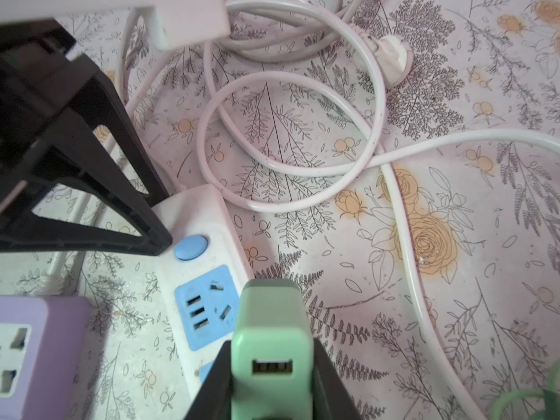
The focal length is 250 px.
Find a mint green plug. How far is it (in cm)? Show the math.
Position in the image: (272, 340)
Edge pixels: (231, 360), (313, 360)
Span in the image = 313 - 231 = 82 px
Real span: about 2.5 cm
Depth = focal length * real span / span in the image = 250 * 2.5 / 82 = 7.6 cm
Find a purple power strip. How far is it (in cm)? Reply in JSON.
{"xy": [24, 415], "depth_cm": 13.0}
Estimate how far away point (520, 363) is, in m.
0.15
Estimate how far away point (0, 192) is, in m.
0.08
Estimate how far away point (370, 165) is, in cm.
18.1
